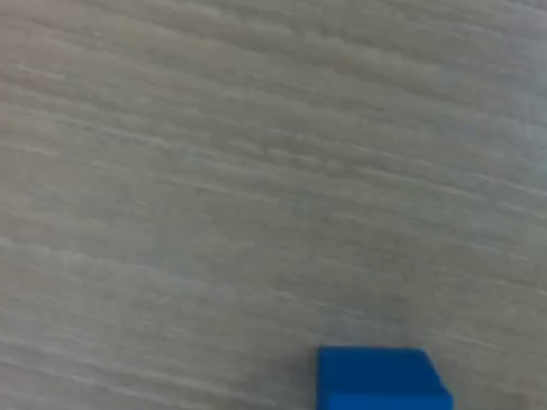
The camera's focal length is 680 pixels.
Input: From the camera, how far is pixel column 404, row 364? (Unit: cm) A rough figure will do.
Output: Roughly 16 cm.
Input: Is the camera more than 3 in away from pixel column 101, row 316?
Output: Yes
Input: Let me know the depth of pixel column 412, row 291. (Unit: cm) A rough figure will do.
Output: I'd say 16 cm.
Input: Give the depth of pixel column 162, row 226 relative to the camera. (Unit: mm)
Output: Estimated at 157 mm.
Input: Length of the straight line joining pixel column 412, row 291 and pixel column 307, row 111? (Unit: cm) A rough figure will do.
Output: Close to 5 cm.
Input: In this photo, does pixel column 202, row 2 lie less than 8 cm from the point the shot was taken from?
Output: No
